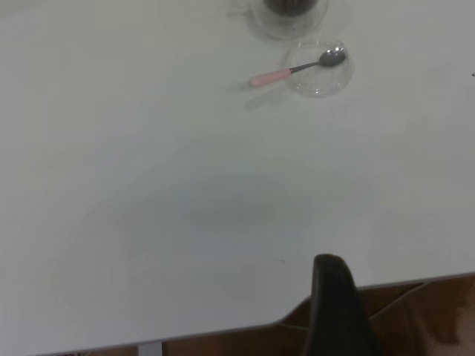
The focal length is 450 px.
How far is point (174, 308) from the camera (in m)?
0.46
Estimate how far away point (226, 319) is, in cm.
45.3
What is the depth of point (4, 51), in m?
0.61
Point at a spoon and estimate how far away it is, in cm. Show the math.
Pixel: (334, 57)
Edge pixels: (250, 85), (345, 53)
Size in pixels = sqrt((345 - 250)^2 + (85 - 53)^2) = 100 px
Physical size ≈ 13.0 cm
Distance = focal length * physical size / size in pixels = 450 * 13.0 / 100 = 58.5 cm
